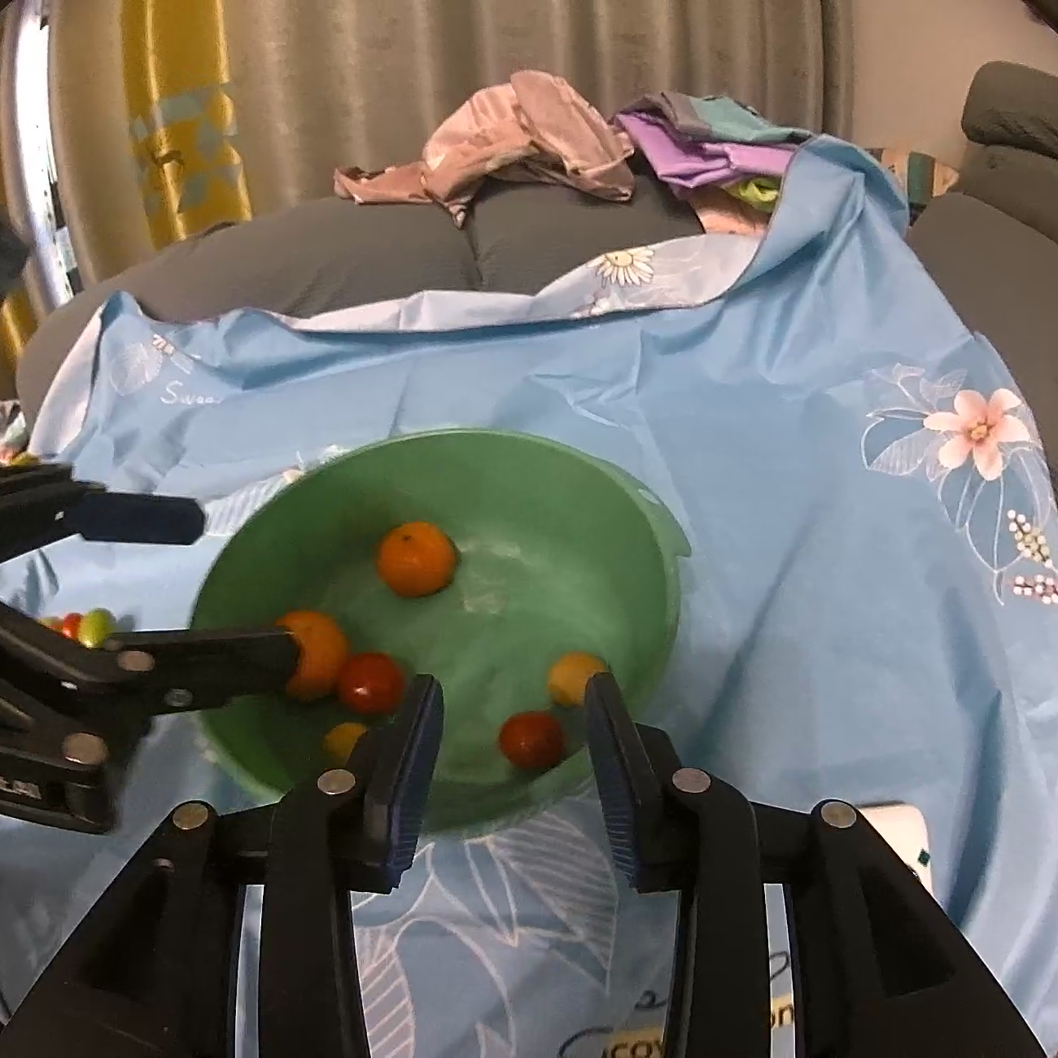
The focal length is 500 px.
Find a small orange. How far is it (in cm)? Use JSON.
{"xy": [418, 556], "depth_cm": 26.6}
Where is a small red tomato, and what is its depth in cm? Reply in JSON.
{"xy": [368, 684], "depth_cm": 21.9}
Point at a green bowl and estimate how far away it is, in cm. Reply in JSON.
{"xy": [571, 556], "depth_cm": 26.1}
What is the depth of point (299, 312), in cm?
49.8
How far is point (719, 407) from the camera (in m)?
0.42
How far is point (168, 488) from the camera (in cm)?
37.4
